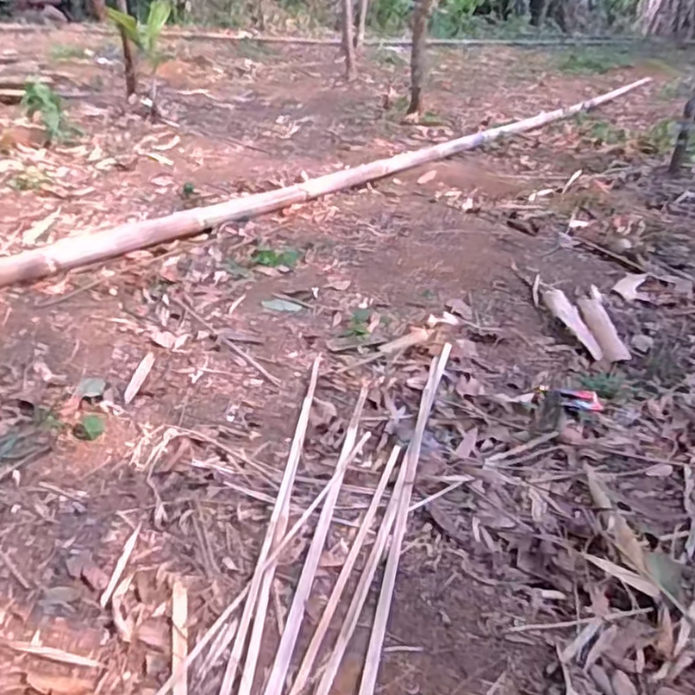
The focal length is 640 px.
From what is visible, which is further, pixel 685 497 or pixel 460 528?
pixel 685 497

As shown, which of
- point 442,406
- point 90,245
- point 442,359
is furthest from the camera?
point 90,245

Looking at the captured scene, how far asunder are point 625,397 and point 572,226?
100.3 cm

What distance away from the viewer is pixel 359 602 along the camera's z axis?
826mm

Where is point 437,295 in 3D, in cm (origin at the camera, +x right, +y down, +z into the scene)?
(23.1, -13.4, 163.2)

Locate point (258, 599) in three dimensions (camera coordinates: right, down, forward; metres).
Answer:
(-0.114, 0.322, 0.815)

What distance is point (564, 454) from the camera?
3.706 feet

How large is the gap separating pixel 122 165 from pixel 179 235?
2.583ft

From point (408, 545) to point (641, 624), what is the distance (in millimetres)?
313

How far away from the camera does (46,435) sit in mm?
1051

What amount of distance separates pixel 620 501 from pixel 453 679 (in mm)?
460

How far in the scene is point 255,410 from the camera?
1.19 metres

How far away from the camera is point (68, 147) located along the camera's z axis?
2603 millimetres

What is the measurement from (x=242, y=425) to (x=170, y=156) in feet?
5.97

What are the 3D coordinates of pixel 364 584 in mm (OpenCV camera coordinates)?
(22, 316, 852)

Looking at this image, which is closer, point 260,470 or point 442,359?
point 260,470

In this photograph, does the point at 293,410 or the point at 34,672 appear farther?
the point at 293,410

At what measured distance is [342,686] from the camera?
0.73 m

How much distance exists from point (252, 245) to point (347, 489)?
1024 millimetres

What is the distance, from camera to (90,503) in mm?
946

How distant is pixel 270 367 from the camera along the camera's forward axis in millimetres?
1344

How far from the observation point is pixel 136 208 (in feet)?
6.86

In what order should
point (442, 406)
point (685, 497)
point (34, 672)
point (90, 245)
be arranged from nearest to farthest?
point (34, 672) → point (685, 497) → point (442, 406) → point (90, 245)
